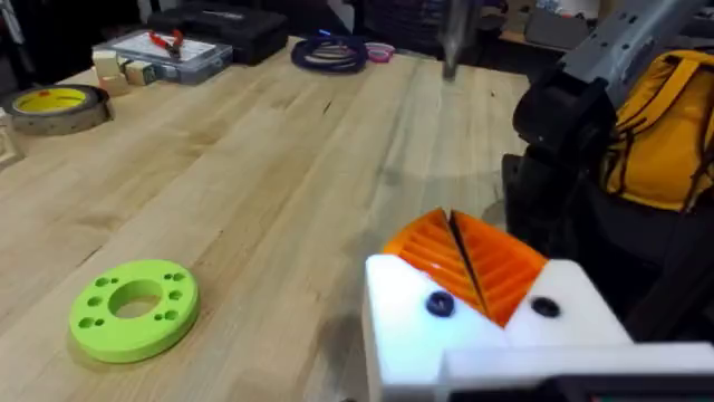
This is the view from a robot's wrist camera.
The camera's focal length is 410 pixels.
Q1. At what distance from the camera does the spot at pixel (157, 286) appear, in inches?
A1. 12.9

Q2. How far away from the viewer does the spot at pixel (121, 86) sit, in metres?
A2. 0.622

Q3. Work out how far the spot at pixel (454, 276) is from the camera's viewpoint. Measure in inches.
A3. 5.3

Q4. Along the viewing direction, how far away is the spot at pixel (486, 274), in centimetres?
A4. 13.7

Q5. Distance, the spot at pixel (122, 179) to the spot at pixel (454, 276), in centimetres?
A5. 44.5

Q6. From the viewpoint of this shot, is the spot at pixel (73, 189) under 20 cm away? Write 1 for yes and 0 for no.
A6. 0

